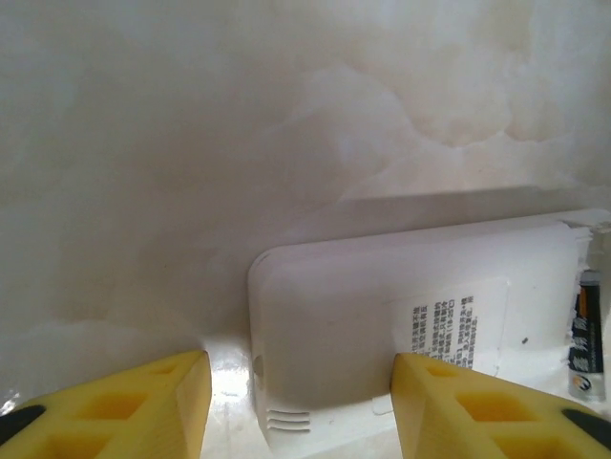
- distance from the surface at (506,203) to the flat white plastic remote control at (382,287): 61 mm
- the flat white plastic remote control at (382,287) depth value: 87 mm
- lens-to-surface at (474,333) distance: 101 mm
